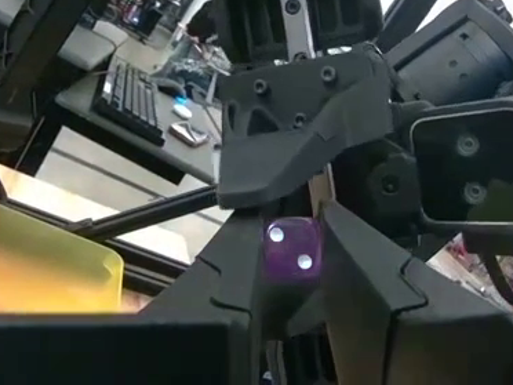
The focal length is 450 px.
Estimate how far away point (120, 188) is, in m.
2.571
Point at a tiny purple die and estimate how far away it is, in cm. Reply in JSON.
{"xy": [291, 244], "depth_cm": 10.2}
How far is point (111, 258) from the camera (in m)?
0.503
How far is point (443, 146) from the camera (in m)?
0.176
